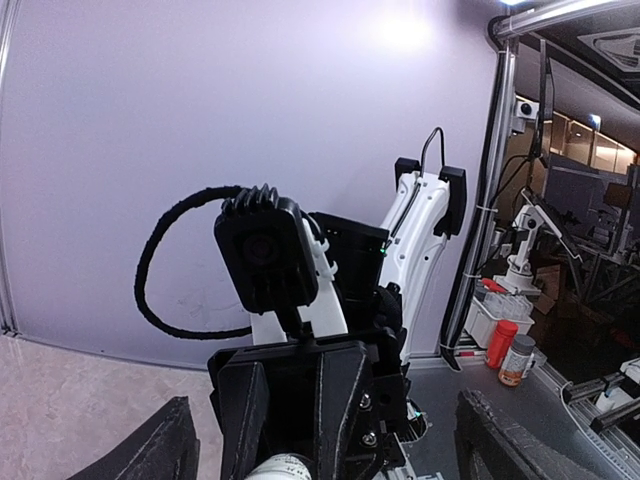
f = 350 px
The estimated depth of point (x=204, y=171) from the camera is 58.5 centimetres.
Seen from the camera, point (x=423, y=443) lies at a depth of 49.0 centimetres.
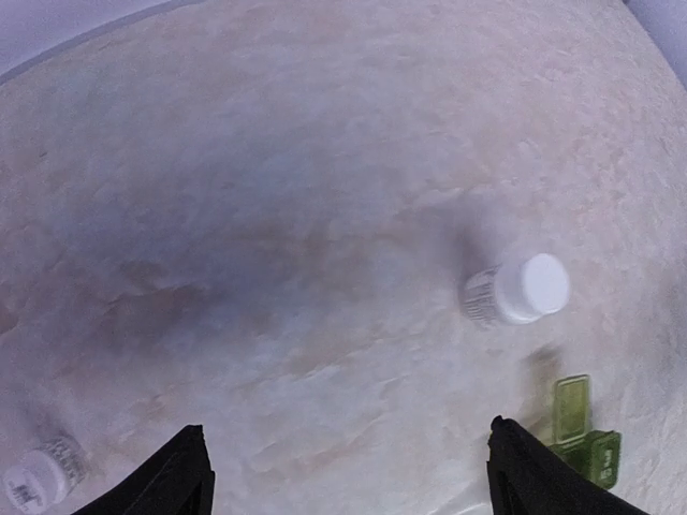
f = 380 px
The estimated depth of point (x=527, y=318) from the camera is 16.6 centimetres.
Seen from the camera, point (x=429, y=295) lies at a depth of 20.9 centimetres.
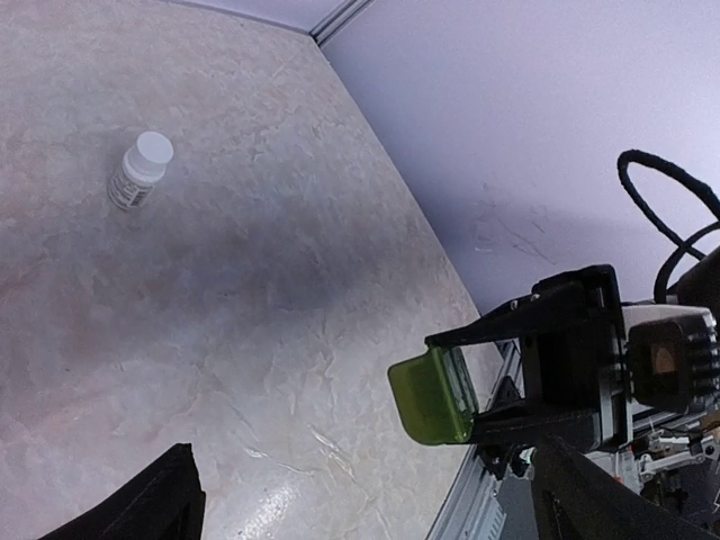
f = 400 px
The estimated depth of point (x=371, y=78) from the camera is 71.7 centimetres.
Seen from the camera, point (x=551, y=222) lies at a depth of 64.5 centimetres.
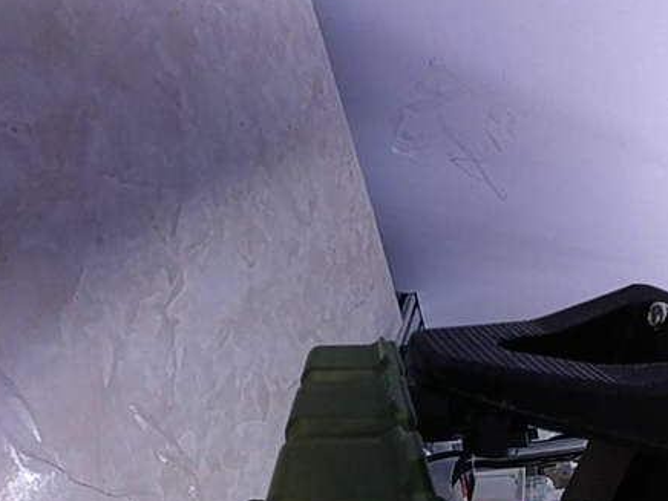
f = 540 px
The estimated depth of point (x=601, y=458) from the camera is 12.6 centimetres.
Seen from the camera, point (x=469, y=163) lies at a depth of 65.1 centimetres.
